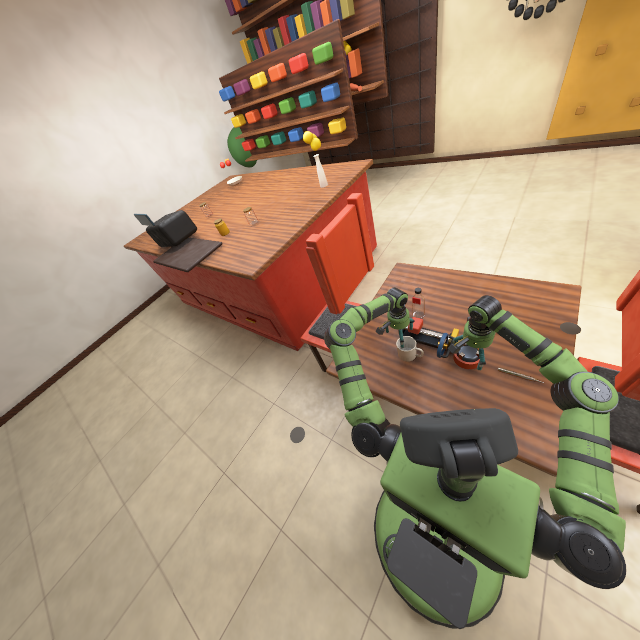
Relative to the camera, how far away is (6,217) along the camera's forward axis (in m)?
2.711

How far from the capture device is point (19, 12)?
8.106 feet

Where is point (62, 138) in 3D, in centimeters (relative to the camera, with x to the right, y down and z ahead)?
(-292.8, -206.4, 288.4)

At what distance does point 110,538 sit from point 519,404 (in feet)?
8.921

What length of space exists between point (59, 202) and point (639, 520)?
5.422m

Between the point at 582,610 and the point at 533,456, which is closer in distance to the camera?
the point at 533,456

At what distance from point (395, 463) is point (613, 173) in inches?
171.39

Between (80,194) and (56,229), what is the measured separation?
51.0 cm

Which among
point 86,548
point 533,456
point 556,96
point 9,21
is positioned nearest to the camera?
point 533,456

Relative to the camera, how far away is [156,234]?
2331 mm

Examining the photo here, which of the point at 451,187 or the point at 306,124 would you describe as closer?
the point at 306,124

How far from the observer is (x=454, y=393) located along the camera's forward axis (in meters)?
1.081

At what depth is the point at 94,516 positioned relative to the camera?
1.959 meters

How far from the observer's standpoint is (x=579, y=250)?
2296mm

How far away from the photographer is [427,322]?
136.1 cm

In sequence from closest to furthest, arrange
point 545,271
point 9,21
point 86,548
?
point 86,548, point 545,271, point 9,21

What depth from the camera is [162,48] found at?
337.8 centimetres

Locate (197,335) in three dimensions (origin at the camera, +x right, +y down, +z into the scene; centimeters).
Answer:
(-149.9, 19.0, 310.4)

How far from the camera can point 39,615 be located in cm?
162.8

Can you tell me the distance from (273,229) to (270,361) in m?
1.223

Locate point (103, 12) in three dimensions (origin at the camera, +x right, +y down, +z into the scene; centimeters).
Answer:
(-247.0, -350.8, 289.4)

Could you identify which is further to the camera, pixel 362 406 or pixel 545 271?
pixel 545 271

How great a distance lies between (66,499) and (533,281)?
3758 millimetres
